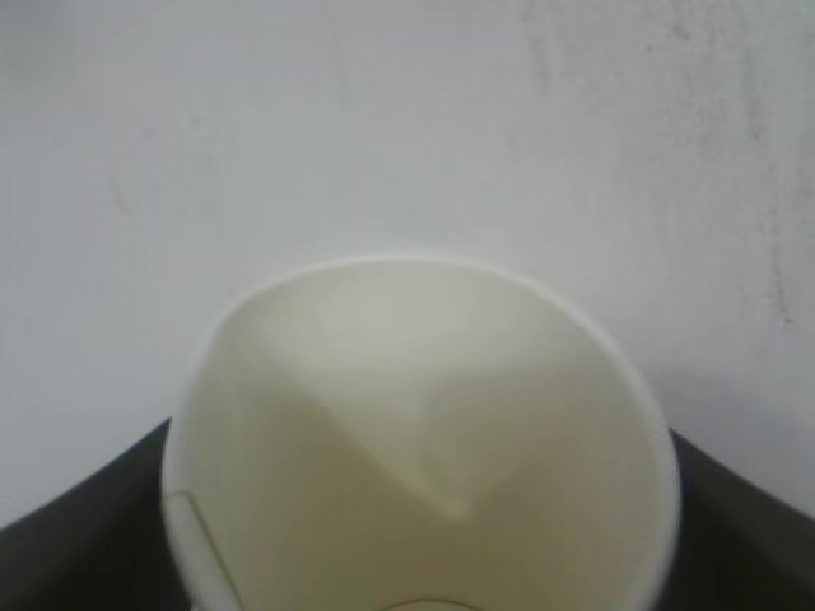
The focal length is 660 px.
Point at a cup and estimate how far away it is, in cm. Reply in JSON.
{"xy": [409, 433], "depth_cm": 13.7}
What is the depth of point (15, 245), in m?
0.201
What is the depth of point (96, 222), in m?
0.188
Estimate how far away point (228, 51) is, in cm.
15.5
